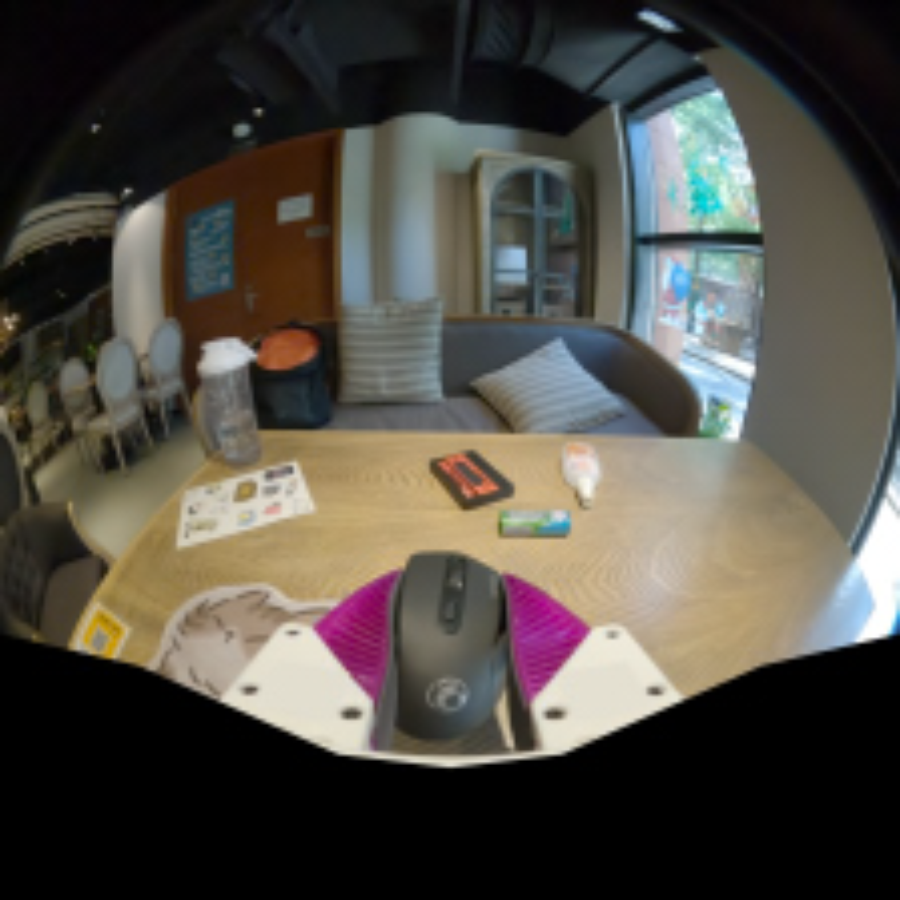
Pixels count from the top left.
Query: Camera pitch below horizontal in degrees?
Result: 28
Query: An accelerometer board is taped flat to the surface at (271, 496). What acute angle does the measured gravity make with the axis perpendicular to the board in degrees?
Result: 1
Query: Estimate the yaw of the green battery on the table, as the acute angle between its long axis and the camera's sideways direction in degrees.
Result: 6
